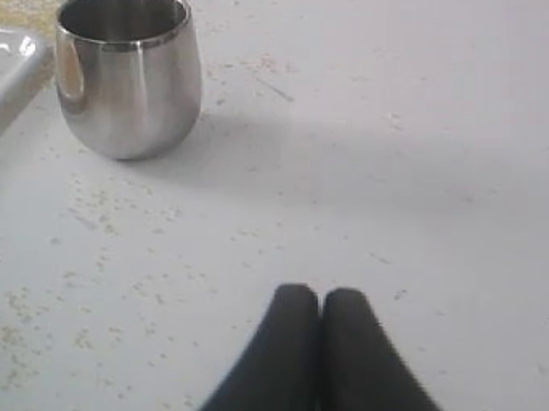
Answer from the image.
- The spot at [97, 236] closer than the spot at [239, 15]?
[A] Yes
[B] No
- [A]
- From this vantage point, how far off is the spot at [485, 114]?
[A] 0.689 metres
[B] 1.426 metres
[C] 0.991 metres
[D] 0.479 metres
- [D]
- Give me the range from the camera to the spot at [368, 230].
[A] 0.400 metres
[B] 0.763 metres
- [A]
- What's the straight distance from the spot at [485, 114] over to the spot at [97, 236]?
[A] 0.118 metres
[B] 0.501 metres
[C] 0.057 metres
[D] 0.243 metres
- [D]
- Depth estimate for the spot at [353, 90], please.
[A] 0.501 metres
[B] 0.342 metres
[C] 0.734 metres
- [A]
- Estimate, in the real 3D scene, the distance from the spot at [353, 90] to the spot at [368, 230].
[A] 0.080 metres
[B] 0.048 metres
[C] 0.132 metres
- [C]
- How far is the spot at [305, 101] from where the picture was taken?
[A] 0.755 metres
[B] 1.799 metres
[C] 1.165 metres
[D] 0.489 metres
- [D]
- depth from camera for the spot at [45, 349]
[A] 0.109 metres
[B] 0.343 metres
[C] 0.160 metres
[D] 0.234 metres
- [B]
